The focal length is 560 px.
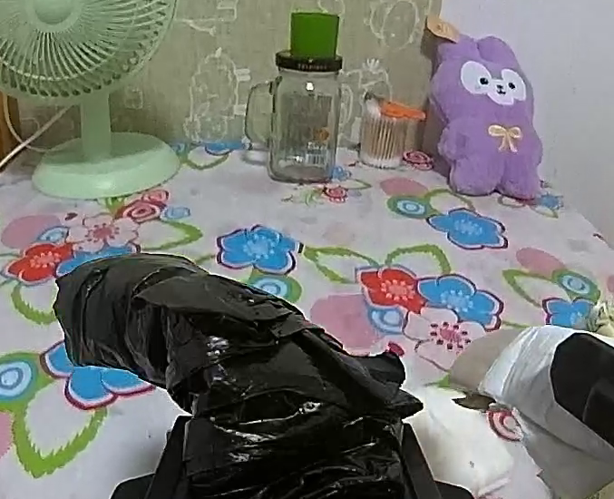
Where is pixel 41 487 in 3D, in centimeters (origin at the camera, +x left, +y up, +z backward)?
(14.0, -12.4, -25.2)

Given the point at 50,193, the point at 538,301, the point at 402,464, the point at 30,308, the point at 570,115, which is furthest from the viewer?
the point at 570,115

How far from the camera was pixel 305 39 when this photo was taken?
1.845 ft

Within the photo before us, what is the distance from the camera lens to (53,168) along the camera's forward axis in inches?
22.84

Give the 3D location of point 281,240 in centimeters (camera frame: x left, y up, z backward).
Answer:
(2.3, 0.8, -50.1)

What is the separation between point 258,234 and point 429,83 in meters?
0.37

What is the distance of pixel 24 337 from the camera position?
1.169 feet

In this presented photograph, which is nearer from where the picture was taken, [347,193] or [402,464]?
[402,464]

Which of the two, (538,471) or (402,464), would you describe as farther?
(538,471)

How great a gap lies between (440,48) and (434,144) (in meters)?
0.13

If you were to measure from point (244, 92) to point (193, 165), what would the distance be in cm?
13.2

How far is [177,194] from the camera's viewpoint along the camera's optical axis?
576 millimetres

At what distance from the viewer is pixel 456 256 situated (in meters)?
0.51

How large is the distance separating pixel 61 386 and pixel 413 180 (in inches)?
18.71

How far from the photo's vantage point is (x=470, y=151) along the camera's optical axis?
629 millimetres

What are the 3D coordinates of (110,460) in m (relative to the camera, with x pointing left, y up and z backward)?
(0.107, -0.114, -0.275)

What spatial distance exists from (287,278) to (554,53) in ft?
1.81

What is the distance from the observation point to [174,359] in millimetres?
103

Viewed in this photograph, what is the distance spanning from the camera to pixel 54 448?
27.6 cm

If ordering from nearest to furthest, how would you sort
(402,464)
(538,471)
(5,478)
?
(402,464), (5,478), (538,471)

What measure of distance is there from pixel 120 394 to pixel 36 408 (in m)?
0.05

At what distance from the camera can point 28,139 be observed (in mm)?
679

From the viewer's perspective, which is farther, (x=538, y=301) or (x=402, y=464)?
(x=538, y=301)
